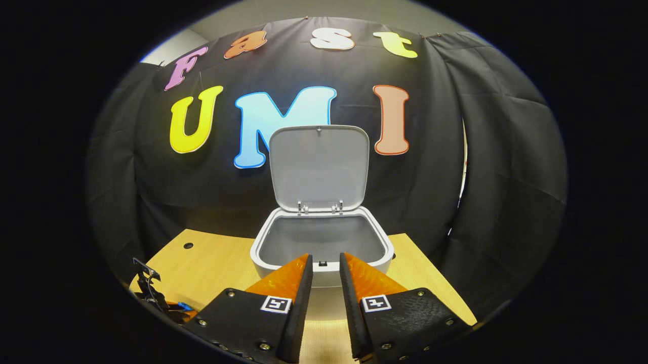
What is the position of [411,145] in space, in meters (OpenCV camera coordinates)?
(0.331, -0.180, 0.533)

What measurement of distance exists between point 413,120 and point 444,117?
16.9cm

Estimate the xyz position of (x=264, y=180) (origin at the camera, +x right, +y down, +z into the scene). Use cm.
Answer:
(-20.4, -2.6, 52.3)

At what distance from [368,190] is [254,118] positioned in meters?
0.49

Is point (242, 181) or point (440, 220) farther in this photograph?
point (440, 220)

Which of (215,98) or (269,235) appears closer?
(269,235)

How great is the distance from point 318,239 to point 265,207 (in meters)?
0.28

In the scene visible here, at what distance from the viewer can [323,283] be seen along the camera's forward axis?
0.599 ft

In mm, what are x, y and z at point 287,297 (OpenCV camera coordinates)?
(-22, 74, 73)

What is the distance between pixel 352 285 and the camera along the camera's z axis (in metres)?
0.09

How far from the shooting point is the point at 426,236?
0.62 m

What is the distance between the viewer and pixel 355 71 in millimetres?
435

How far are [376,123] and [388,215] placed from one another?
1.331ft

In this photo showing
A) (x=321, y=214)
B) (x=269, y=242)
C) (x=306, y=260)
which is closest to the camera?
(x=306, y=260)

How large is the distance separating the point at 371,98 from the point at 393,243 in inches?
25.15

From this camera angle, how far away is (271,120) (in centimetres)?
45.9

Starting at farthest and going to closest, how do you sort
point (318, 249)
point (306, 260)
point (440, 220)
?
point (440, 220)
point (318, 249)
point (306, 260)

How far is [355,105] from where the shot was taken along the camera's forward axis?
0.47m

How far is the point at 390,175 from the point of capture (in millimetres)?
566

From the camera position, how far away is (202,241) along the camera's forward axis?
0.54 m

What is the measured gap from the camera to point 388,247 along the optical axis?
200 millimetres

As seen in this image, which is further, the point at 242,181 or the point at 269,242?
the point at 242,181

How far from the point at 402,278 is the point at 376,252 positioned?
31.1 cm
